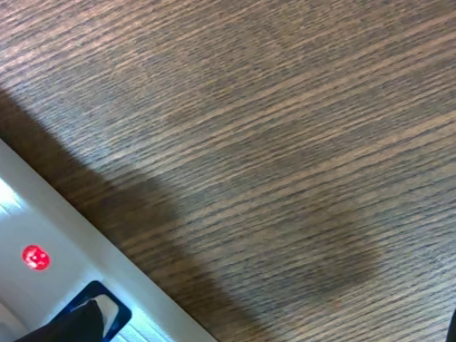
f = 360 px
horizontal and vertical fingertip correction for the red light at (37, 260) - left by 6.6 centimetres and up by 1.3 centimetres
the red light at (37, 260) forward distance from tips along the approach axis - 1.1 centimetres
